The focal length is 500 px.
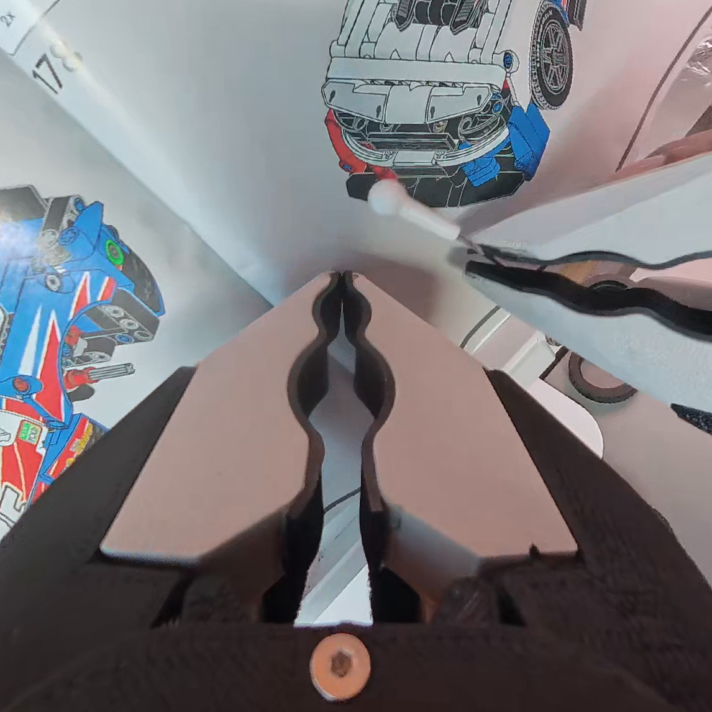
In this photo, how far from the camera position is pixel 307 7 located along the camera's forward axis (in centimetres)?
11.6

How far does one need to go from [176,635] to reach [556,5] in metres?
0.184

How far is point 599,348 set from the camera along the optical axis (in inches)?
5.24

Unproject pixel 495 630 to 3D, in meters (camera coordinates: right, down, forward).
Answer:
(0.015, 0.029, 0.056)

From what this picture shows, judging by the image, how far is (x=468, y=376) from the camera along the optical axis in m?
0.095

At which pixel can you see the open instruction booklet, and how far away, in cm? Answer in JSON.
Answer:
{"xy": [238, 90], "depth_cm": 11.5}

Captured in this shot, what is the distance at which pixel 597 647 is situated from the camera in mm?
58

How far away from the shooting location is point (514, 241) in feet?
0.445

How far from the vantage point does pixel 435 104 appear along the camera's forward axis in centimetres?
14.1

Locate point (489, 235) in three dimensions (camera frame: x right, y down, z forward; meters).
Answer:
(0.038, -0.035, 0.142)

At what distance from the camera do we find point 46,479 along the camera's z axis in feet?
0.429

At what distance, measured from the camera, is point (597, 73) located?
16.4 centimetres

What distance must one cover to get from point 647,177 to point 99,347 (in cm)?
14.0
